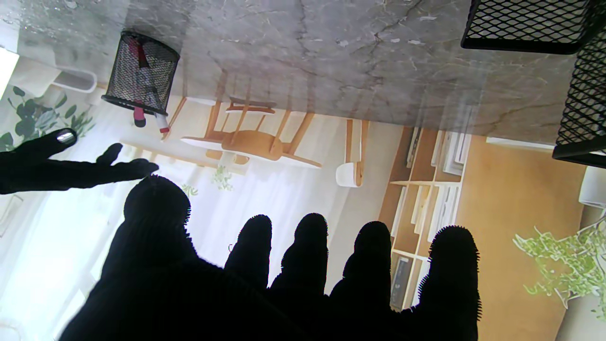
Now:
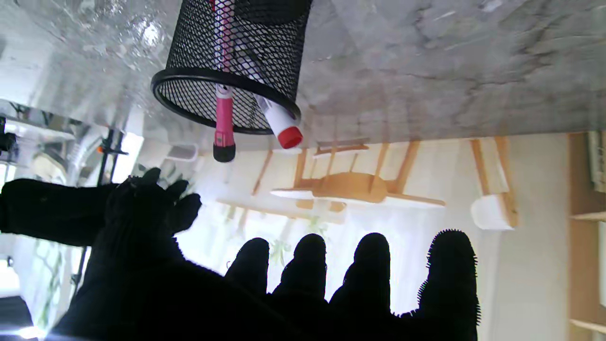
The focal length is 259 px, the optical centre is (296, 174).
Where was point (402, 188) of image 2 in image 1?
[294, 150]
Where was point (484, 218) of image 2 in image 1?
[342, 178]
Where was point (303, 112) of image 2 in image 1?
[216, 73]
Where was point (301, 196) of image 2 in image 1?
[211, 147]
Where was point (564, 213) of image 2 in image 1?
[387, 179]
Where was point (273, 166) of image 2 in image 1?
[185, 114]
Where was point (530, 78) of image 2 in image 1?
[374, 89]
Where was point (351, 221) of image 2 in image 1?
[251, 173]
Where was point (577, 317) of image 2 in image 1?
hidden
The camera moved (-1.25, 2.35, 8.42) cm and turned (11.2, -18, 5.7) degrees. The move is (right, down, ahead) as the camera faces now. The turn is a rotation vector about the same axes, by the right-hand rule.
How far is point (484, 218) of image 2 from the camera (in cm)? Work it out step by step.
Same point in image 1: (342, 178)
Lens distortion: small
With the camera's turn undone = (342, 178) rotated by (-11.2, 18, -5.7) degrees = (439, 224)
Disparity in x = 439 - 484 = -45 px
Pixels from centre = 439 - 296 = 143 px
Depth = (focal length · move right - pixels from centre · move ahead) / disparity = (259 · (-1.25) - 143 · 8.42) / (-45) = (-323.75 - 1204.06) / (-45) = -1527.81 / (-45) = 34.0 cm
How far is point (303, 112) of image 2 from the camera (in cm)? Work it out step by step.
Same point in image 1: (216, 73)
Lens distortion: small
With the camera's turn undone = (216, 73) rotated by (-11.2, 18, -5.7) degrees = (295, 135)
Disparity in y = 135 - 112 = 23 px
Pixels from centre = 135 - 174 = -39 px
Depth = (focal length · move down - pixels from centre · move ahead) / disparity = (259 · 2.35 - (-39) · 8.42) / 23 = (608.65 - (-328.38)) / 23 = 937.03 / 23 = 40.7 cm
